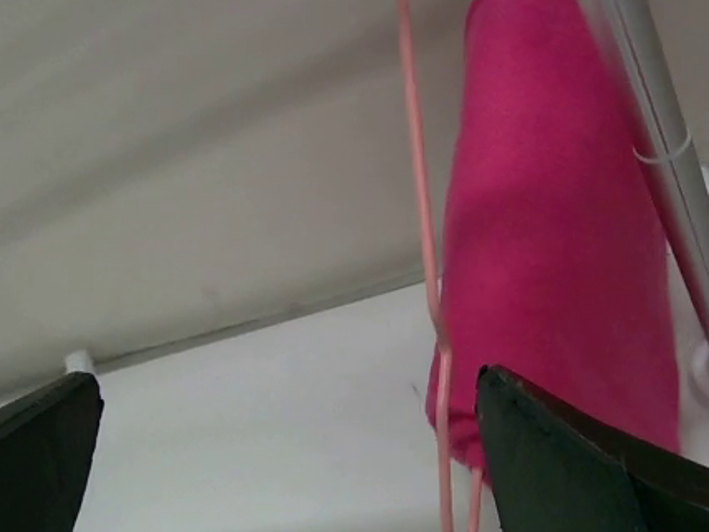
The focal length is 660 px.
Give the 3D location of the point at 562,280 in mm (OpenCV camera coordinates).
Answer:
(86, 6, 277)

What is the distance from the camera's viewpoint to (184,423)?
0.70 m

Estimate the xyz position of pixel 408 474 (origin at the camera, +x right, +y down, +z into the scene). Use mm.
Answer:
(45, 176, 547)

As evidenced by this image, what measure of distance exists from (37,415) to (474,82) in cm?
27.5

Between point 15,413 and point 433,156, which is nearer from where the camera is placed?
point 15,413

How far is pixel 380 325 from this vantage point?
65.7cm

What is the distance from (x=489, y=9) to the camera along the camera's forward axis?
0.34 m

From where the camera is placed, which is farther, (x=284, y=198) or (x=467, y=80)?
(x=284, y=198)

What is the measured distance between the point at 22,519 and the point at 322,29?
0.43 meters

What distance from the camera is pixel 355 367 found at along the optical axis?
0.64 metres

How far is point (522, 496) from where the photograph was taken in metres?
0.12

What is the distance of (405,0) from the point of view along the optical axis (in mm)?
455

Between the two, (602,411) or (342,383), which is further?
(342,383)

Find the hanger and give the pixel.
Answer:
[414, 145]

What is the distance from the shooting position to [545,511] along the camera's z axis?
0.11m

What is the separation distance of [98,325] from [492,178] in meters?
0.65

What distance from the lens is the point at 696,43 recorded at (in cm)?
47.9

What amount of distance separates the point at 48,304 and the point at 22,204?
0.18 metres
